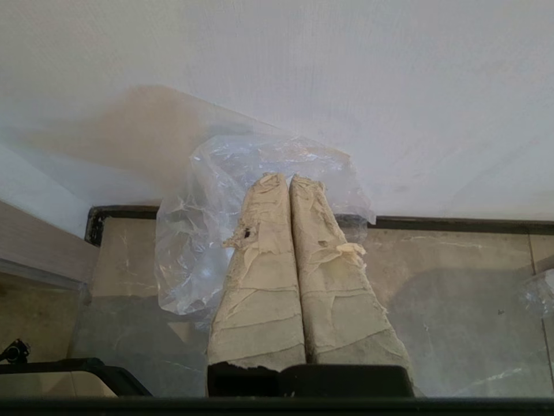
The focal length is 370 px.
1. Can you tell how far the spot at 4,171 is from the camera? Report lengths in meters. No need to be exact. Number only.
0.49
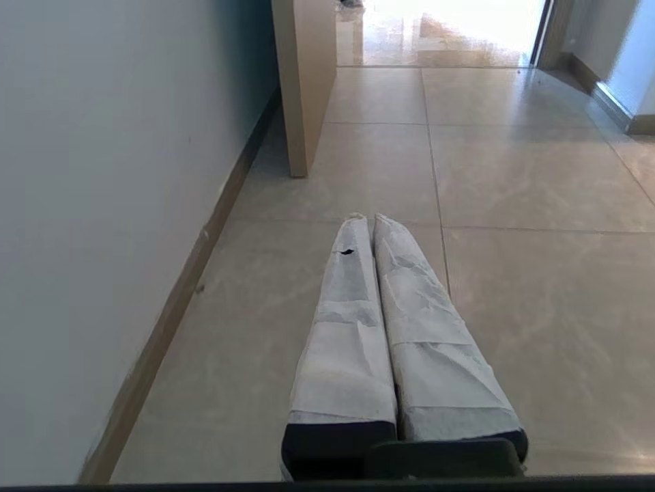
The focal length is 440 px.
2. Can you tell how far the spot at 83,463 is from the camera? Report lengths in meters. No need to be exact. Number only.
0.68
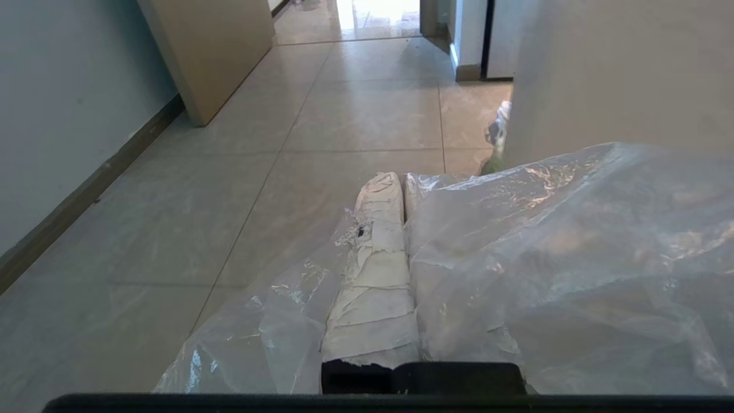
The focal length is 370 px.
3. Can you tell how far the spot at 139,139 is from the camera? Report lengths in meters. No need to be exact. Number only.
1.50
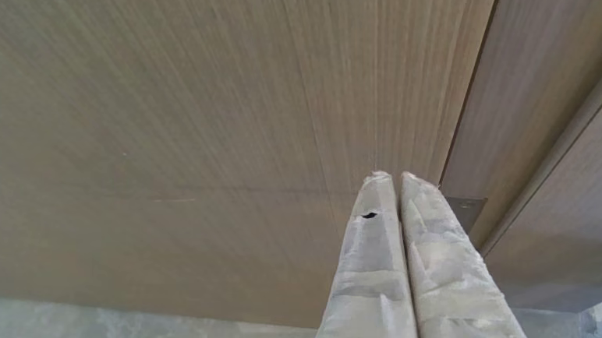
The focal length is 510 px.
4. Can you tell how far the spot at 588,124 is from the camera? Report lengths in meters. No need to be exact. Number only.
0.25
